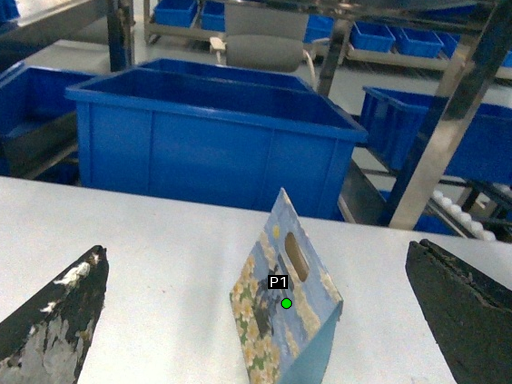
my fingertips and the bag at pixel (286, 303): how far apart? 222mm
